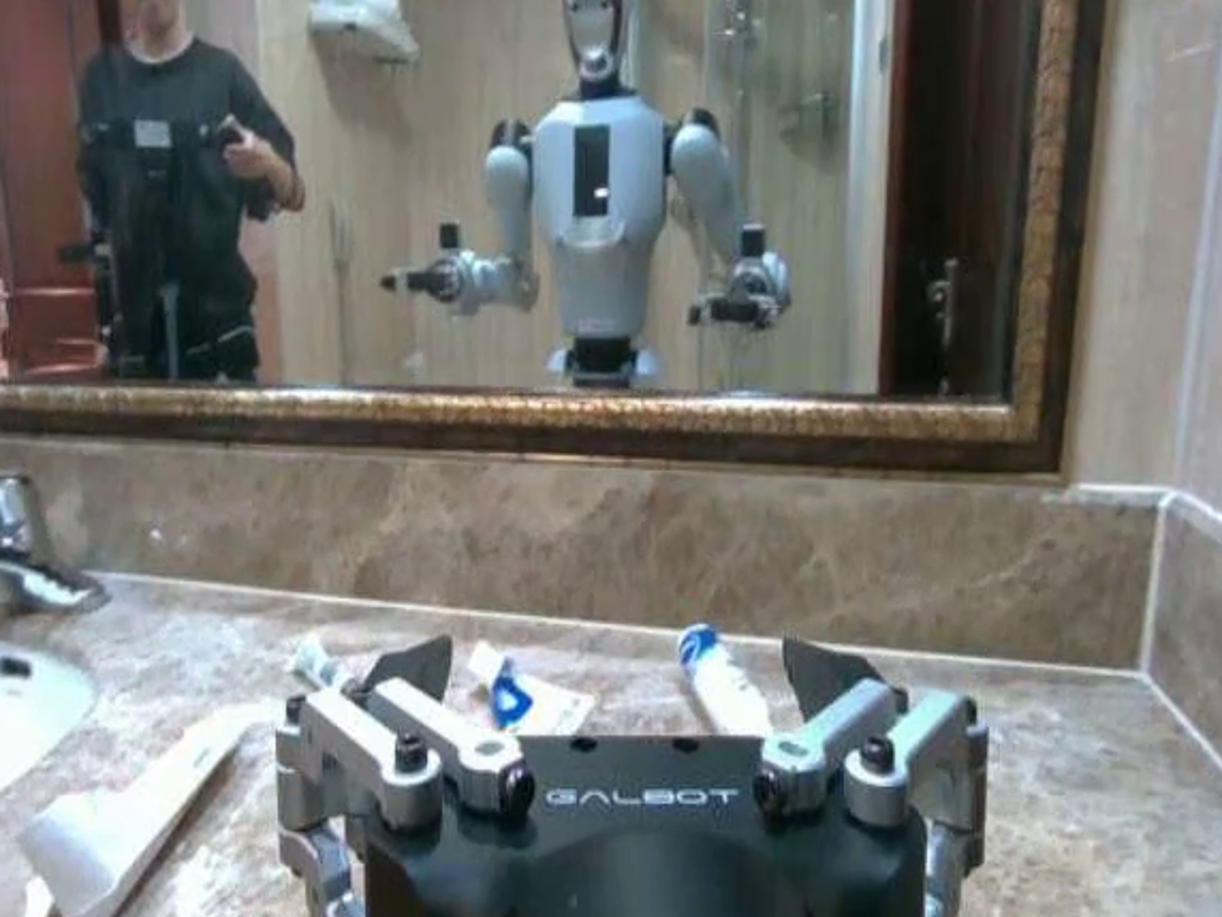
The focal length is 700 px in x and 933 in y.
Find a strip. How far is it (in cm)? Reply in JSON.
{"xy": [127, 824], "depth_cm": 42.8}
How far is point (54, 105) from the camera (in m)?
2.161
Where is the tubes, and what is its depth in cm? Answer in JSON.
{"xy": [716, 682], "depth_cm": 54.1}
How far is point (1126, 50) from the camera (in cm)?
51.9
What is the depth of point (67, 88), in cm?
213.8
